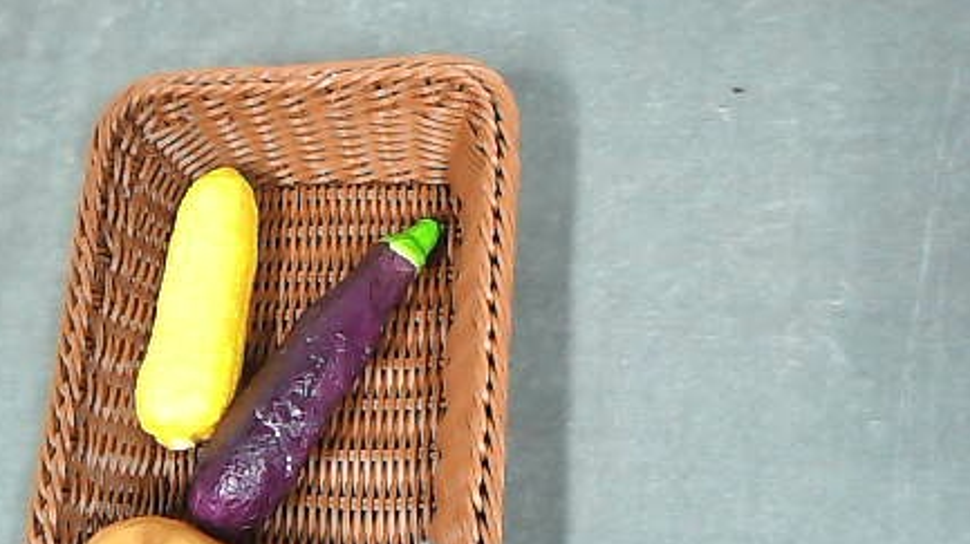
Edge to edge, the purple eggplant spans 0.03 metres.
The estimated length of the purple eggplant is 0.15 metres.
